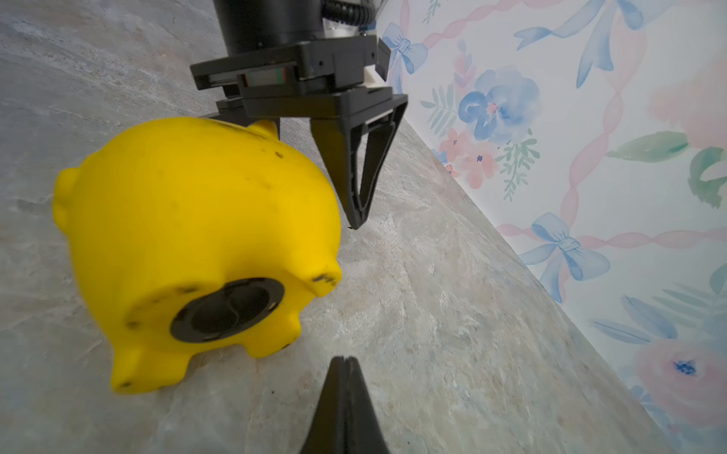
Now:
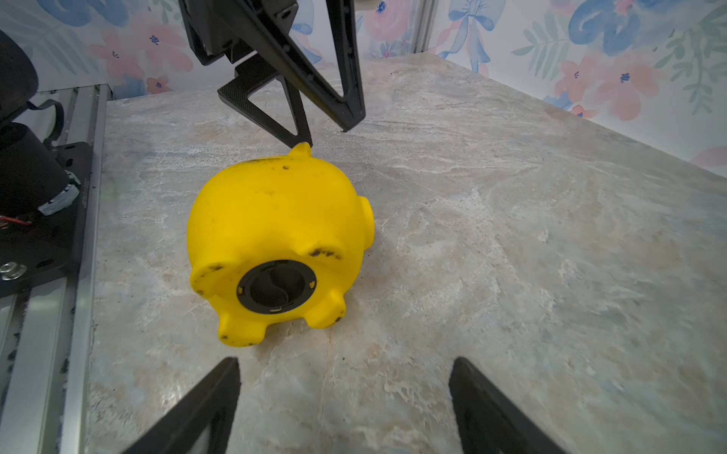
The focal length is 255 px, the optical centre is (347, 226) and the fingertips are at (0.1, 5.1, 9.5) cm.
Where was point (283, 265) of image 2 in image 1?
[257, 283]
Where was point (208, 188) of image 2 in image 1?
[148, 143]
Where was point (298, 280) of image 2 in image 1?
[256, 299]
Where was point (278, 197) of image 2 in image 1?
[278, 195]
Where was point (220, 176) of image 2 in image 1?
[174, 130]
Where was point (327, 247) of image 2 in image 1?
[332, 273]
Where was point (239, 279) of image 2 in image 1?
[192, 300]
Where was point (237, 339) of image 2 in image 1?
[143, 384]
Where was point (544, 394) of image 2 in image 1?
[431, 408]
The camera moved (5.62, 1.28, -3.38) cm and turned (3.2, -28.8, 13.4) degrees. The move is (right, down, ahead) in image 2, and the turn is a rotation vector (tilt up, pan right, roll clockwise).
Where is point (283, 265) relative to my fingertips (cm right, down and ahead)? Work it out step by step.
In image 1: (257, 283)
Lens distortion: small
Corrected for the turn = (257, 283) rotated by (-3.2, 28.8, -13.4) degrees = (405, 300)
Shift in x = 405 - 283 = 122 px
Pixels from centre = 405 - 347 = 58 px
Depth = (focal length * move right - pixels from centre * move ahead) / shift = (255 * 5.62 - 58 * (-3.38)) / 122 = (1433.1 - (-196.04)) / 122 = 1629.14 / 122 = 13.4 cm
Right of the camera: about -3.3 cm
Down from the camera: about 1.9 cm
From the fingertips = (right, down, depth) - fingertips = (-3.3, 1.9, 13.4) - (0.1, 5.1, 9.5) = (-3.4, -3.2, 3.9) cm
Between the fingers? no
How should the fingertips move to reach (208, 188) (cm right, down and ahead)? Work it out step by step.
In image 1: (148, 143)
Lens distortion: small
Corrected for the turn = (148, 143) rotated by (-3.2, 28.8, -13.4) degrees = (298, 199)
Shift in x = 298 - 208 = 90 px
Pixels from centre = 298 - 347 = -49 px
Depth = (focal length * move right - pixels from centre * move ahead) / shift = (255 * 5.62 - (-49) * (-3.38)) / 90 = (1433.1 - 165.62) / 90 = 1267.48 / 90 = 14.1 cm
Right of the camera: about -7.7 cm
Down from the camera: about -1.9 cm
From the fingertips = (right, down, depth) - fingertips = (-7.7, -1.9, 14.1) - (0.1, 5.1, 9.5) = (-7.8, -7.0, 4.6) cm
Between the fingers? no
